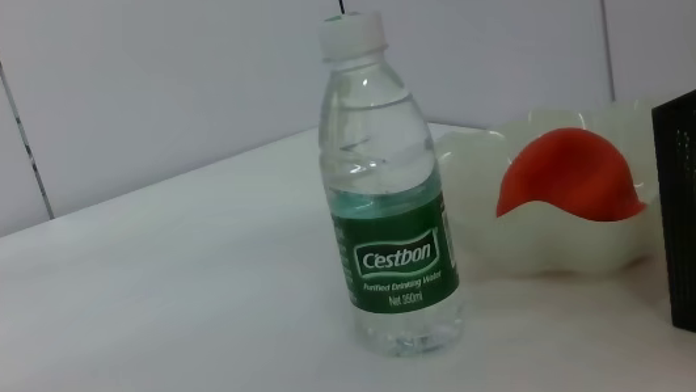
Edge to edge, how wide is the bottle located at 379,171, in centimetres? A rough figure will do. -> For the bottle located at 379,171, the width is 6 cm.
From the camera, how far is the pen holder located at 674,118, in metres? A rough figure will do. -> The pen holder located at 674,118 sits 0.35 m from the camera.
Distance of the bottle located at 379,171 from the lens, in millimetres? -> The bottle located at 379,171 appears at a camera distance of 385 mm.
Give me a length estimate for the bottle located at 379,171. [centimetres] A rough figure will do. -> End to end, the bottle located at 379,171 spans about 18 cm.
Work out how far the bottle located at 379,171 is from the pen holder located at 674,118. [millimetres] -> A straight line from the bottle located at 379,171 to the pen holder located at 674,118 would be 131 mm long.
